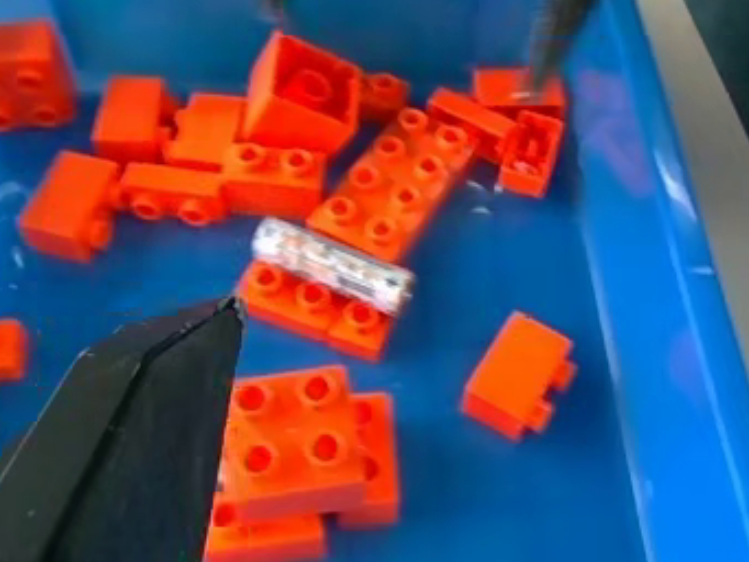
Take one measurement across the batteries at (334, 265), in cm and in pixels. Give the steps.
True size ≈ 4.6 cm
Opposite edges: (255, 232), (408, 297)
Size in the image = √((408 - 255)² + (297 - 232)²) = 166 px
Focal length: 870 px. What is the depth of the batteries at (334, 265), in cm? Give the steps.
Distance = focal length · true size / size in the image = 870 · 4.6 / 166 = 24.1 cm
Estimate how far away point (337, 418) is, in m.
0.206
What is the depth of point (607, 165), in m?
0.260
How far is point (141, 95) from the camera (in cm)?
27.8
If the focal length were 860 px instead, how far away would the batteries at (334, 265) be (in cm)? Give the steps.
Distance = focal length · true size / size in the image = 860 · 4.6 / 166 = 23.8 cm
